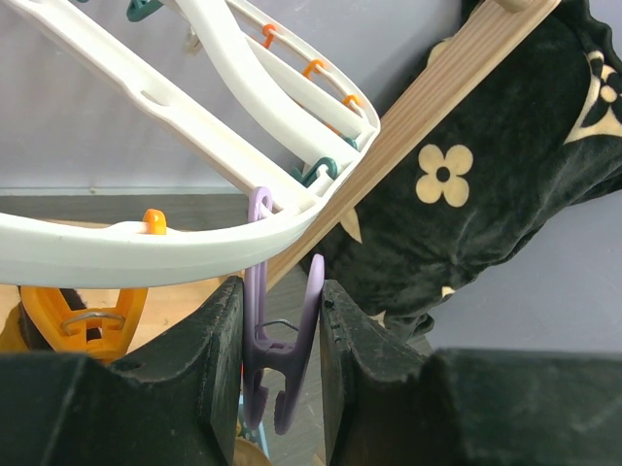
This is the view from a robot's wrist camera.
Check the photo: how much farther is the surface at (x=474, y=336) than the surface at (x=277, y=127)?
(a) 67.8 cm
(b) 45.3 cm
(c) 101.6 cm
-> a
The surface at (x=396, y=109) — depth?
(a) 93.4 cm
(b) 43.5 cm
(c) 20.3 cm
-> b
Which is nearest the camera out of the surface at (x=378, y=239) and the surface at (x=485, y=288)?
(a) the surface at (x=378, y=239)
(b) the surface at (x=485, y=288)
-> a
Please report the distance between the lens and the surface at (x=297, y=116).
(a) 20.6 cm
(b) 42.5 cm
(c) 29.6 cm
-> a
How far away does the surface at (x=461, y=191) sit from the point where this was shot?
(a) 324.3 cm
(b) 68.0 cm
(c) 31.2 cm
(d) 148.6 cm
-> b
